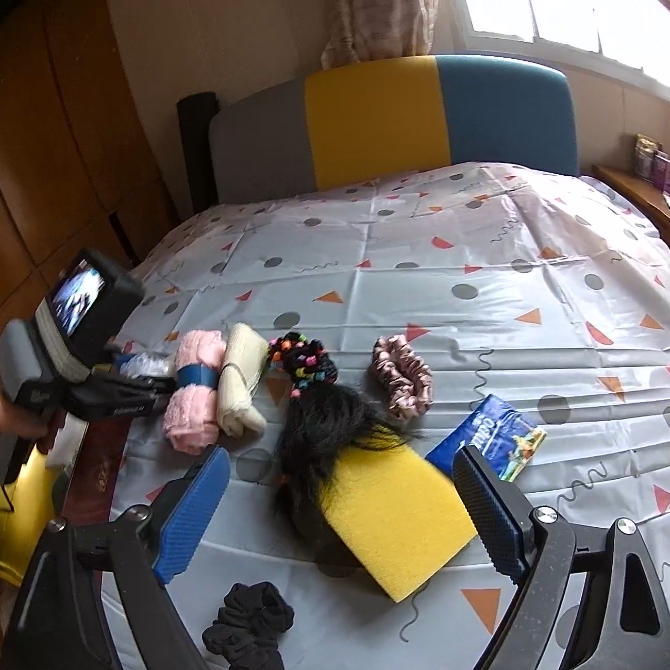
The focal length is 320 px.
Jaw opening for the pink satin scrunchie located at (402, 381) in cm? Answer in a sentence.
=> In reality, the pink satin scrunchie located at (402, 381) is 3.8 cm wide.
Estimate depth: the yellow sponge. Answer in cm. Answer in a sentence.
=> The yellow sponge appears at a camera distance of 15.7 cm.
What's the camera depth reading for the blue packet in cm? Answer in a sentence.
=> The camera depth at the blue packet is 18.2 cm.
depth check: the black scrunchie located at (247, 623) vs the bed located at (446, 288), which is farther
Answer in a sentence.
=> Between the black scrunchie located at (247, 623) and the bed, the one lying at greater depth is the bed.
